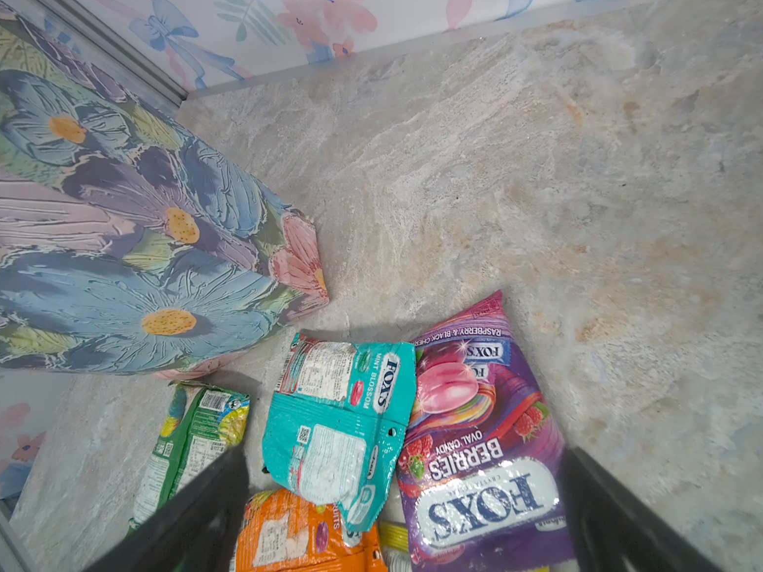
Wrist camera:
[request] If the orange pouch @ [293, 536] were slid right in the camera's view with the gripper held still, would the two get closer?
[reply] Yes.
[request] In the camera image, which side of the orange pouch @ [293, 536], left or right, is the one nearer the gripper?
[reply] Right.
